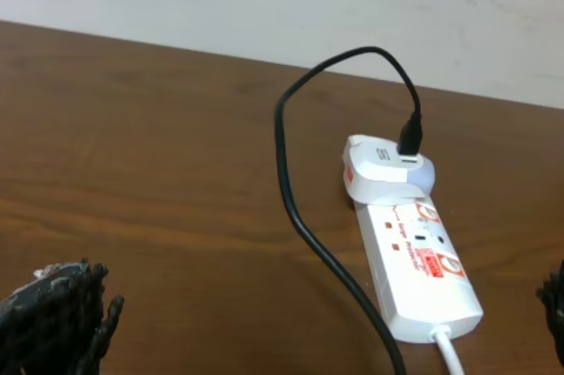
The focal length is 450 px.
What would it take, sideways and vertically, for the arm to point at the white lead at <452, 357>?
The end effector points straight at the white lead at <452, 357> after shifting 0.075 metres right and 0.141 metres down.
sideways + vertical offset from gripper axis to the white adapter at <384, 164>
To center the white adapter at <384, 164> on the tool axis, the gripper moves 0.051 metres right and 0.092 metres down.
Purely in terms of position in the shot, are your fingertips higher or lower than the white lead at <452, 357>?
The fingertips are higher in the shot.
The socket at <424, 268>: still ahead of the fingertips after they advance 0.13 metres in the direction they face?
yes
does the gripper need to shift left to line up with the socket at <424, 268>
no
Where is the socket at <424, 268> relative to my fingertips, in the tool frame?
The fingertips will meet the socket at <424, 268> after a gripper-frame move of 0.069 metres right, 0.126 metres down and 0.161 metres forward.
